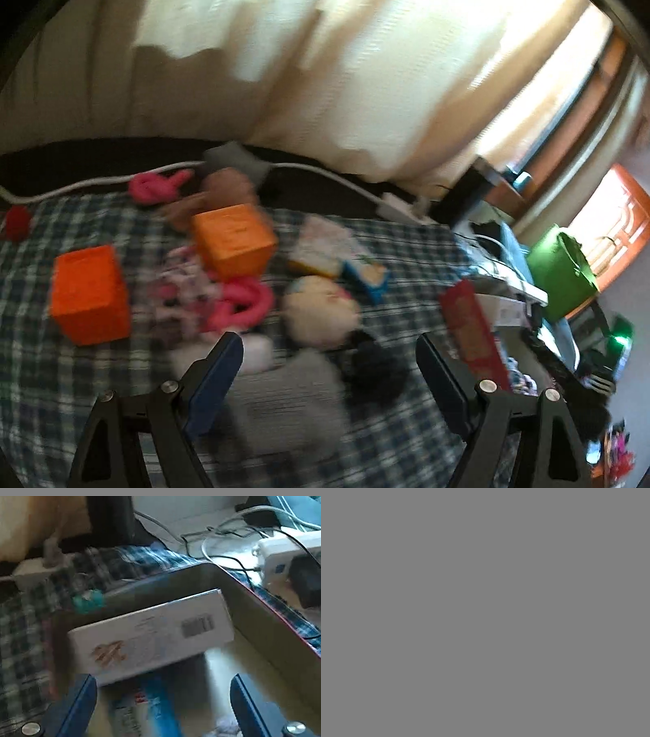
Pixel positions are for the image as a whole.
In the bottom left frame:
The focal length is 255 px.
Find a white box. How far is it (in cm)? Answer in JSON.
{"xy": [151, 635], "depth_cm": 17.1}
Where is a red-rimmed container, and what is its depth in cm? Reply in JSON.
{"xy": [292, 643], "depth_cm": 18.3}
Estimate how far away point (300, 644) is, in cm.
17.2
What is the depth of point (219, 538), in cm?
51.2
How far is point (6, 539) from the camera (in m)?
0.34
